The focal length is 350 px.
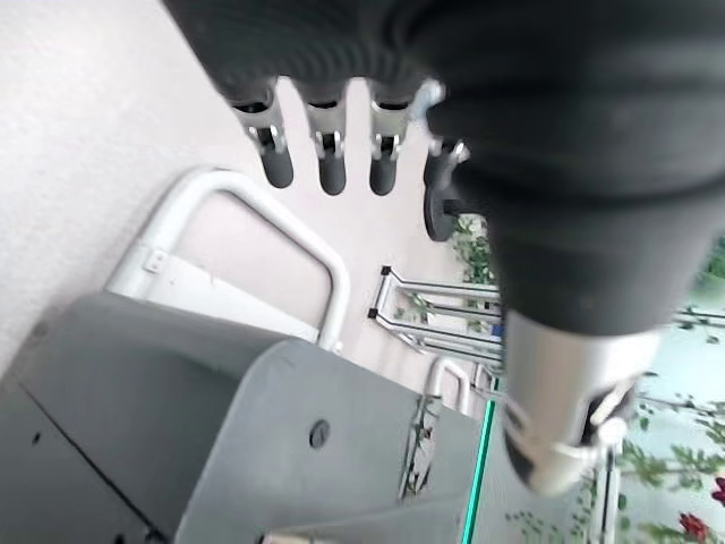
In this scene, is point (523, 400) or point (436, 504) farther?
point (436, 504)

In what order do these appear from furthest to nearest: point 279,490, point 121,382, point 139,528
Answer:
1. point 121,382
2. point 279,490
3. point 139,528

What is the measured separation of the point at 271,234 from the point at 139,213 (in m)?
0.268

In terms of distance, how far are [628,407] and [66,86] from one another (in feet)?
2.250

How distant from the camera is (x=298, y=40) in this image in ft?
0.232

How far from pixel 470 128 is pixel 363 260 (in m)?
1.040

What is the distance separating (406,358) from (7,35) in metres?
1.246

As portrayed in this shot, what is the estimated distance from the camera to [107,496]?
0.237 m

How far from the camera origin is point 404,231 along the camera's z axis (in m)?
1.291

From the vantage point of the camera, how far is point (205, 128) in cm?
64.4

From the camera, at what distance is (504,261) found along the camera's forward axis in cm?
6.9

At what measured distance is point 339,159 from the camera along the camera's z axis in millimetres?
179

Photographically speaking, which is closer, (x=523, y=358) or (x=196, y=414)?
(x=523, y=358)

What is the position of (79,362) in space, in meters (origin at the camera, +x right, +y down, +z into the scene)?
(-0.287, 0.069, 0.355)

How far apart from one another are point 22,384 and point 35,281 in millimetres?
141

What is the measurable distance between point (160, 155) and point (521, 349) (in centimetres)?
67.4

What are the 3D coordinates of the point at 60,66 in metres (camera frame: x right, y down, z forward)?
(-0.412, -0.302, 0.473)

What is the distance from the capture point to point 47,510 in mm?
273

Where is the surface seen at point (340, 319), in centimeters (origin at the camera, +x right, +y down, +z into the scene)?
(-8.1, 7.5, 99.5)

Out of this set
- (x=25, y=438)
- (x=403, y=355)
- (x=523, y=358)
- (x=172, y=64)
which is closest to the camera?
(x=523, y=358)

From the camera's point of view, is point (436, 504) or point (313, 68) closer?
point (313, 68)

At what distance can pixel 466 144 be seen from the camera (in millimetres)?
65

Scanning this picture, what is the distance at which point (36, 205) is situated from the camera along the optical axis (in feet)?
1.538
